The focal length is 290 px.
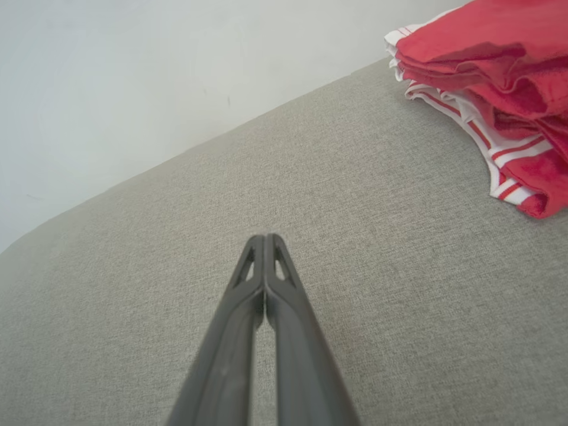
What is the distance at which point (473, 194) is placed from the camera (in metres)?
0.180

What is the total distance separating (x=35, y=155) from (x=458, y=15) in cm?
80.8

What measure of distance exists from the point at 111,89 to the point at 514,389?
70.0 cm

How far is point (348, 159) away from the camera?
24.7 cm

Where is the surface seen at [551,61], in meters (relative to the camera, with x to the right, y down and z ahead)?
(0.127, -0.072, 0.140)

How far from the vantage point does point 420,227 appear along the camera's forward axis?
0.179 m

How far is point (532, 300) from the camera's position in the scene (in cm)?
13.4

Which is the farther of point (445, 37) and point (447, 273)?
point (445, 37)

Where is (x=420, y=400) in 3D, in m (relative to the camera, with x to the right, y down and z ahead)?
(0.062, 0.085, 0.125)

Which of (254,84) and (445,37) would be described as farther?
(254,84)

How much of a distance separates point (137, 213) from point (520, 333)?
1.185 feet

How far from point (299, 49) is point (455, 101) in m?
0.395

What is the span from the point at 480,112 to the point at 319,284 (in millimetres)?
156

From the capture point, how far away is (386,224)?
190mm

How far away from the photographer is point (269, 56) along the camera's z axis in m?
0.549

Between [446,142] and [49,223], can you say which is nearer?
[446,142]

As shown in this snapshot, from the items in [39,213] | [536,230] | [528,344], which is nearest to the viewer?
[528,344]

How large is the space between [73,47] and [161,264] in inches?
20.24

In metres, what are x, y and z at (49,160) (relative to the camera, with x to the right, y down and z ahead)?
(-0.533, -0.121, 0.646)

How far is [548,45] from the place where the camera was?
13.7cm

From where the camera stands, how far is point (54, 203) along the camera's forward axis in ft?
2.346

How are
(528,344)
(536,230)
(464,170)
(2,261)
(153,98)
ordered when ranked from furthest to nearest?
(153,98), (2,261), (464,170), (536,230), (528,344)

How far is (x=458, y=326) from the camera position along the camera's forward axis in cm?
13.8
